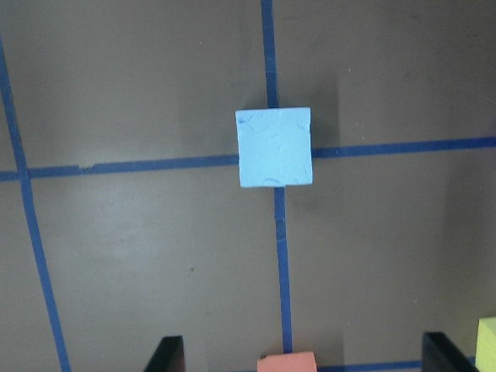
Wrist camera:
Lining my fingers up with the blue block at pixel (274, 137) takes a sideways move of 1.0 cm left.
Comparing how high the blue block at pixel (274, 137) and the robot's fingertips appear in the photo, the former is higher.
